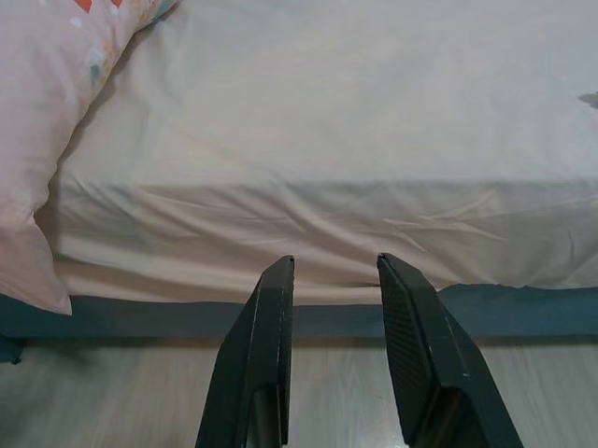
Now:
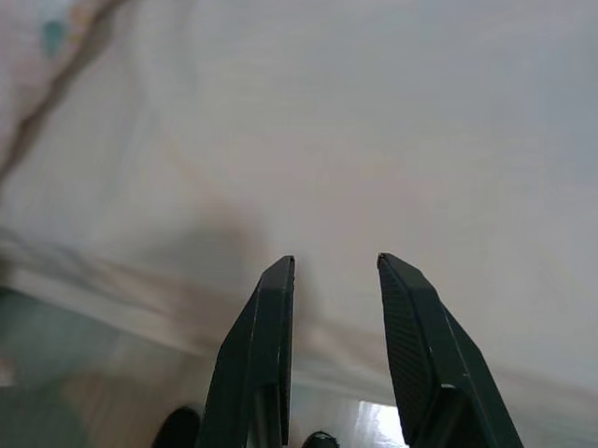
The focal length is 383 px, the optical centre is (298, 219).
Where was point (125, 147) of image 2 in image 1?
[139, 132]
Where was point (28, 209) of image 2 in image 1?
[84, 168]
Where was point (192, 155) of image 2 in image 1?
[181, 130]
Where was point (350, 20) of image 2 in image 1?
[259, 63]
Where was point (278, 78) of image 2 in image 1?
[224, 92]
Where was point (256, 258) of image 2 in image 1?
[232, 163]
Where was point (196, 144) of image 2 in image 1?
[182, 125]
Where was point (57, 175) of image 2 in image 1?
[98, 150]
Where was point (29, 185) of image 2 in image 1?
[82, 158]
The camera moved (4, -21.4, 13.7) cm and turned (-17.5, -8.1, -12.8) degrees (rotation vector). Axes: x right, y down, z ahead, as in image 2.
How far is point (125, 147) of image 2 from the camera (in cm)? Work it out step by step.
Match in image 1: (139, 132)
Lens distortion: small
Without the rotation = (139, 132) rotated by (17.5, 8.1, 12.8) degrees = (221, -28)
Parallax in y = -28 − 147 = -175 px
Pixels from centre = -28 − 219 = -247 px
Depth = (focal length × move down − pixels from centre × move ahead) ÷ parallax = (383 × (-21.4) − (-247) × 13.7) ÷ (-175) = (-8196.2 − (-3383.9)) ÷ (-175) = -4812.3 ÷ (-175) = 27.5 cm
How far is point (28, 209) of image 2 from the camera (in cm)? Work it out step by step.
Match in image 1: (84, 168)
Lens distortion: small
Without the rotation = (84, 168) rotated by (17.5, 8.1, 12.8) degrees = (162, 4)
Parallax in y = 4 − 209 = -205 px
Pixels from centre = 4 − 219 = -215 px
Depth = (focal length × move down − pixels from centre × move ahead) ÷ parallax = (383 × (-21.4) − (-215) × 13.7) ÷ (-205) = (-8196.2 − (-2945.5)) ÷ (-205) = -5250.7 ÷ (-205) = 25.6 cm
